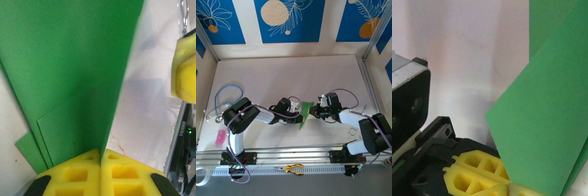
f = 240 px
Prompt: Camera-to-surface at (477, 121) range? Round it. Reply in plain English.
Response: Around 21 cm.

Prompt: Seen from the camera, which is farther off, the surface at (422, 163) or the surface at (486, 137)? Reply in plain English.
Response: The surface at (486, 137), by depth.

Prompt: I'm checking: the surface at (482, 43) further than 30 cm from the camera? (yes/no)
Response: no

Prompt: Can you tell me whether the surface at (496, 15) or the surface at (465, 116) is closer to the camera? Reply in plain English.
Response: That would be the surface at (496, 15).

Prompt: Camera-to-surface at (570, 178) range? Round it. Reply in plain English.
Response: It's 12 cm away.

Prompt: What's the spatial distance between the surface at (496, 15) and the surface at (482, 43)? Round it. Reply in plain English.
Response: About 3 cm apart.

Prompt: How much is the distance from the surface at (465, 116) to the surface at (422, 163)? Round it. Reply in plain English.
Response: Roughly 9 cm in a straight line.

